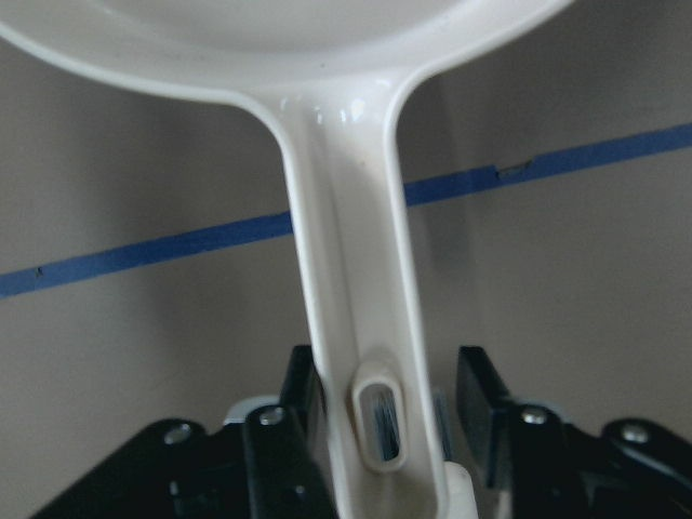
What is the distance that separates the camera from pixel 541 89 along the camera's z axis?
0.195 metres

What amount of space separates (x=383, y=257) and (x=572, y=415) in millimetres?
144

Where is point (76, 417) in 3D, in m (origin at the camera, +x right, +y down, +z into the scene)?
(-0.117, 0.068, 0.213)

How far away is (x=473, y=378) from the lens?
0.415 feet

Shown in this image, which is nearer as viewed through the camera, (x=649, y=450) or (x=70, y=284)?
(x=649, y=450)

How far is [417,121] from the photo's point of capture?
0.195 metres

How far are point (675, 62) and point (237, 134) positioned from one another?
17.4cm

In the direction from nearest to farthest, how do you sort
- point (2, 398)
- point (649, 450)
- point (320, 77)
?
1. point (649, 450)
2. point (320, 77)
3. point (2, 398)

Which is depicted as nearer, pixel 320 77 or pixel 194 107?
pixel 320 77

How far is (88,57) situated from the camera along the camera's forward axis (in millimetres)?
161

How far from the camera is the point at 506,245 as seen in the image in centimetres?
20.9

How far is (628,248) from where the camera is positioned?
21.4 centimetres

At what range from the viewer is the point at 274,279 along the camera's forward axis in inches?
8.06

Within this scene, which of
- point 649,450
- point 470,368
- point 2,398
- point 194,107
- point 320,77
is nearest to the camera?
point 649,450

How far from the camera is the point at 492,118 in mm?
196

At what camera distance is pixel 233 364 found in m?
0.212

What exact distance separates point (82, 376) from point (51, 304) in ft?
0.109

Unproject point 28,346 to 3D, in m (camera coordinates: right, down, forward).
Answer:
(-0.132, 0.036, 0.204)

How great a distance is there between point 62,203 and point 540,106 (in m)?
0.189

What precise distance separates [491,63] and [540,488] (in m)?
0.157

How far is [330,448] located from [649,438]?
0.079 m

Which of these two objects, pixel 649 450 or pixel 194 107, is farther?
pixel 194 107

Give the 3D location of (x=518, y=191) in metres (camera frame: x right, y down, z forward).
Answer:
(0.069, -0.027, 0.204)
